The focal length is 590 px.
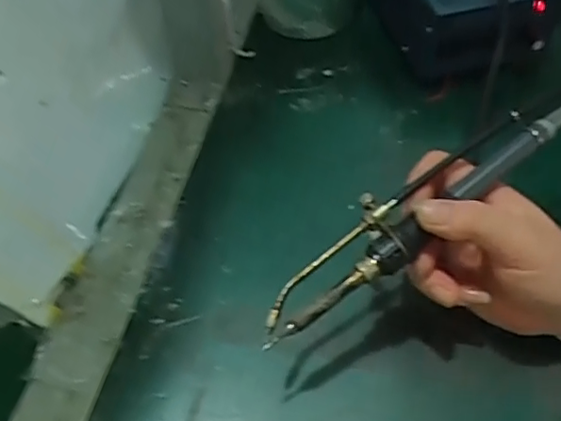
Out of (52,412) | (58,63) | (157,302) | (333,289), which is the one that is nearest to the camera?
(333,289)

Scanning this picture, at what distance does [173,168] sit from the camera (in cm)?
42.4

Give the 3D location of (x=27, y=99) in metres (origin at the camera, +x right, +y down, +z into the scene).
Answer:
(-0.178, -0.078, 0.420)

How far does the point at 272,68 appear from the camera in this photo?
1.571 ft

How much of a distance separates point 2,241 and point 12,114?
0.358 ft

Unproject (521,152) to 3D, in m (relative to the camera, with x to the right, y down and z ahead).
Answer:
(0.128, -0.031, 0.306)

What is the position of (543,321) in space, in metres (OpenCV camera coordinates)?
(0.142, 0.060, 0.313)

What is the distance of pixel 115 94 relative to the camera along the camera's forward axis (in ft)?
1.48

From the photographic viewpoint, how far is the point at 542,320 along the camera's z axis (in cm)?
31.2

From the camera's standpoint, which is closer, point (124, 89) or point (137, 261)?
point (137, 261)

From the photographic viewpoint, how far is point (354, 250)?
11.71 inches

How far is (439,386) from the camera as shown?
339mm

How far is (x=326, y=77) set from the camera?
0.48 m

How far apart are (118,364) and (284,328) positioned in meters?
0.12

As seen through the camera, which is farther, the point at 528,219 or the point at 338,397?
the point at 338,397

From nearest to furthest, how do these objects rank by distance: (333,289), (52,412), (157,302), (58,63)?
(333,289) → (52,412) → (157,302) → (58,63)

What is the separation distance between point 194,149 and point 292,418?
20.8 cm

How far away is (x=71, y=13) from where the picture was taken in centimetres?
41.9

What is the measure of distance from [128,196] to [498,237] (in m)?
0.25

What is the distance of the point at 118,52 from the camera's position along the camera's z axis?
44.8 centimetres

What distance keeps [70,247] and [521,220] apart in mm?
273

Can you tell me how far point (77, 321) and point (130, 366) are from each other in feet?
0.15

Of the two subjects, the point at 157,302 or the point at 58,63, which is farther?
the point at 58,63
